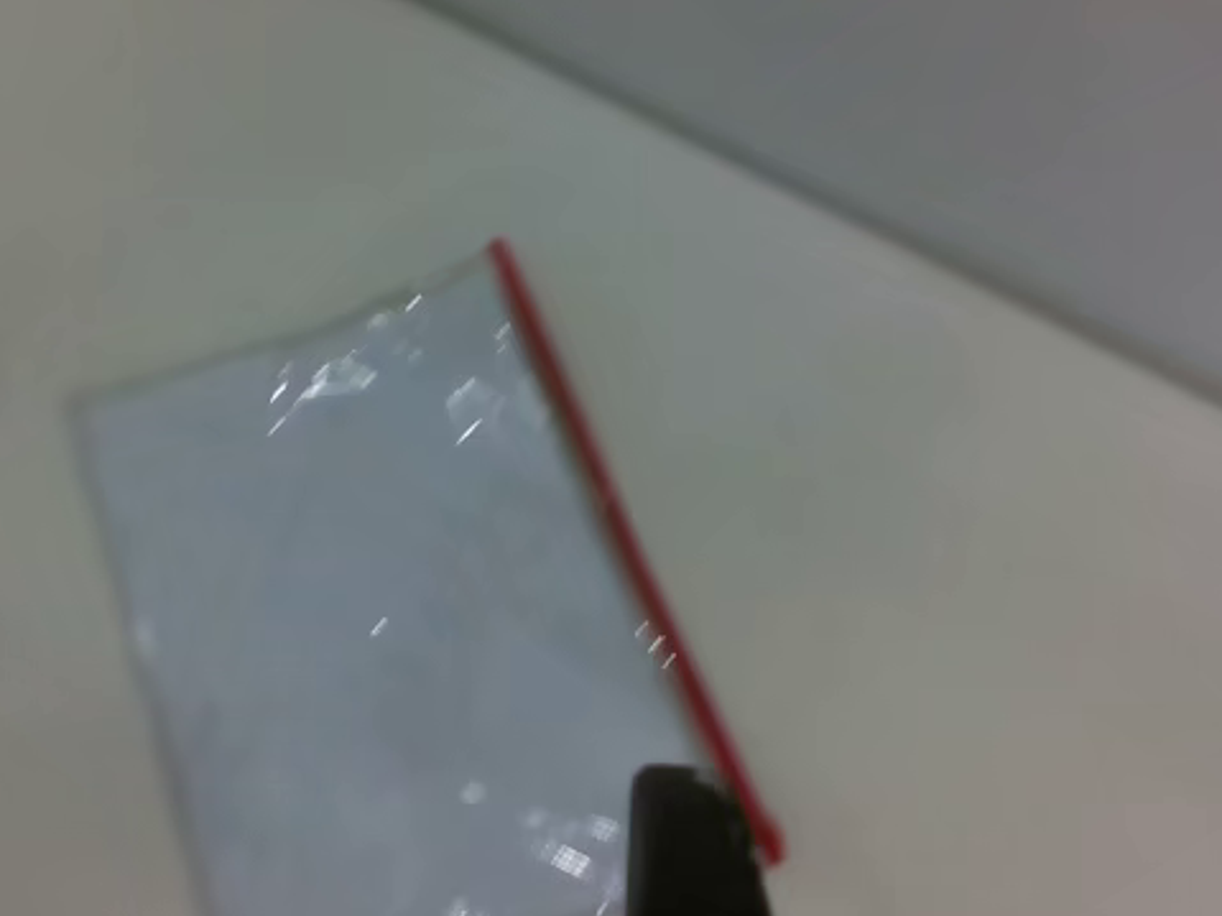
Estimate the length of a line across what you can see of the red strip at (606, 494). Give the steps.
Physical size: about 33.6 cm
Endpoints: (492, 247), (777, 863)
Apparent size = sqrt((777 - 492)^2 + (863 - 247)^2) = 679 px
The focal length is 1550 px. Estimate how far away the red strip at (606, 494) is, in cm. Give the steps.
Distance = focal length * physical size / apparent size = 1550 * 33.6 / 679 = 76.7 cm
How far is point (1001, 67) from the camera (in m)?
0.661
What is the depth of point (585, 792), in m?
0.661
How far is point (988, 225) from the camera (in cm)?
74.6
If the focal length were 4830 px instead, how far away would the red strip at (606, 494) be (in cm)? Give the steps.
Distance = focal length * physical size / apparent size = 4830 * 33.6 / 679 = 239.0 cm
